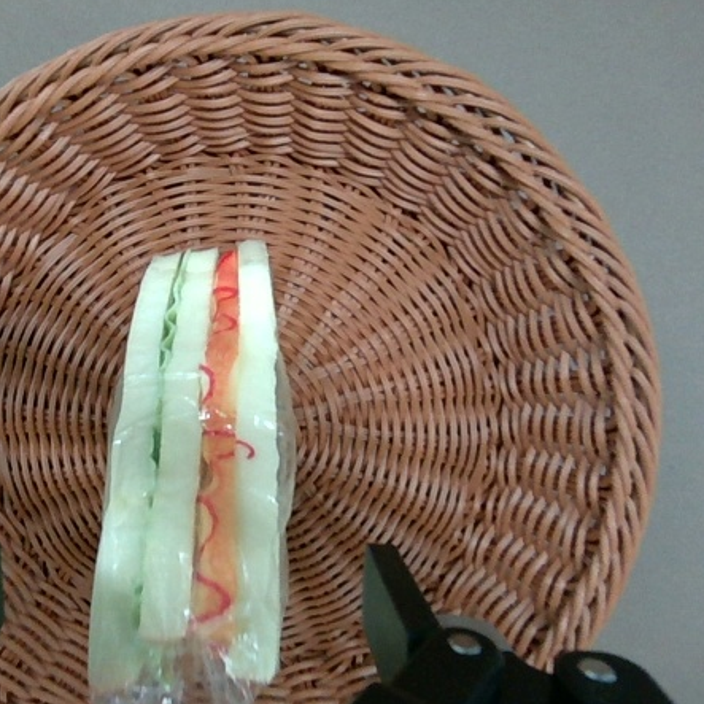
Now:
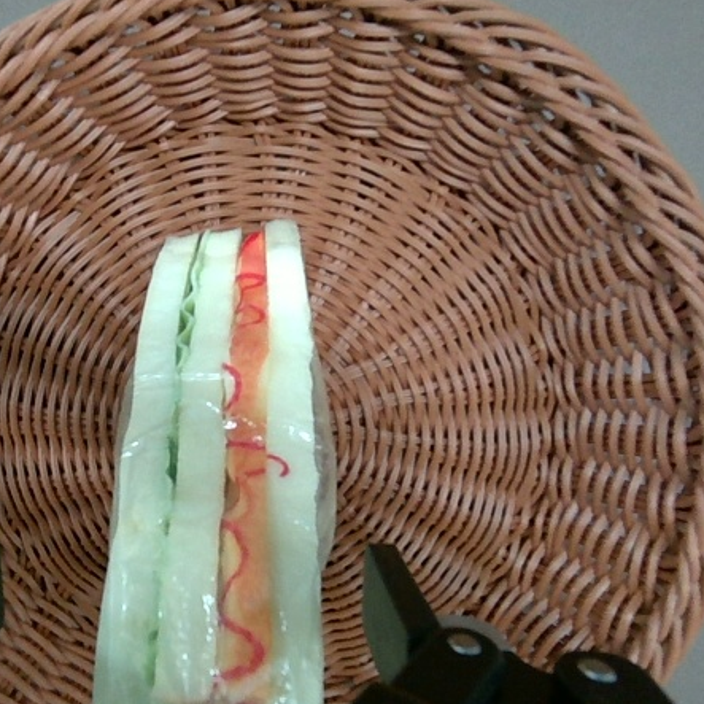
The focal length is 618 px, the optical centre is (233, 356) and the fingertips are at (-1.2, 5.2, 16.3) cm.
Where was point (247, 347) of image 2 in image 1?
[220, 350]
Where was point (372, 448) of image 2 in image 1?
[337, 441]
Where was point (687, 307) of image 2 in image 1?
[599, 313]
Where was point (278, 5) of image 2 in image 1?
[245, 58]
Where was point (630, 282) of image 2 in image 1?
[554, 291]
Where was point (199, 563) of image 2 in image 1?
[177, 527]
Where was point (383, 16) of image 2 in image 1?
[334, 68]
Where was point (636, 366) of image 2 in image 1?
[564, 364]
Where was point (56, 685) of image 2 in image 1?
[58, 659]
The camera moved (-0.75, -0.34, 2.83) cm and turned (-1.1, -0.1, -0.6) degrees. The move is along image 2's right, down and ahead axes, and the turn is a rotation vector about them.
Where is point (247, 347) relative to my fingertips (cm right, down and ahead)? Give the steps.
In image 1: (220, 350)
Lens distortion: small
Corrected for the turn = (220, 350) rotated by (1.1, 0.1, 0.6) degrees = (221, 338)
Disparity in x = 221 - 247 = -26 px
Pixels from centre = 221 - 233 = -12 px
Depth = (focal length * move right - pixels from centre * move ahead) / disparity = (618 * (-0.75) - (-12) * 2.83) / (-26) = (-463.5 - (-33.96)) / (-26) = -429.54 / (-26) = 16.5 cm
Right of the camera = (x - centre x) * depth / focal length = (247 - 233) * 16.5 / 618 = 0.4 cm
Down from the camera = (y - centre y) * depth / focal length = (347 - 356) * 16.5 / 618 = -0.2 cm
From the fingertips = (right, down, depth) - fingertips = (0.4, -0.2, 16.5) - (-1.2, 5.2, 16.3) = (1.6, -5.4, 0.2) cm
Between the fingers? no
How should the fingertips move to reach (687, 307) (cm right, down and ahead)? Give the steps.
In image 1: (599, 313)
Lens distortion: small
Corrected for the turn = (599, 313) rotated by (1.1, 0.1, 0.6) degrees = (601, 305)
Disparity in x = 601 - 687 = -86 px
Pixels from centre = 601 - 233 = 368 px
Depth = (focal length * move right - pixels from centre * move ahead) / disparity = (618 * (-0.75) - 368 * 2.83) / (-86) = (-463.5 - 1041.44) / (-86) = -1504.94 / (-86) = 17.5 cm
Right of the camera = (x - centre x) * depth / focal length = (687 - 233) * 17.5 / 618 = 12.9 cm
Down from the camera = (y - centre y) * depth / focal length = (307 - 356) * 17.5 / 618 = -1.4 cm
From the fingertips = (right, down, depth) - fingertips = (12.9, -1.4, 17.5) - (-1.2, 5.2, 16.3) = (14.1, -6.6, 1.2) cm
Between the fingers? no
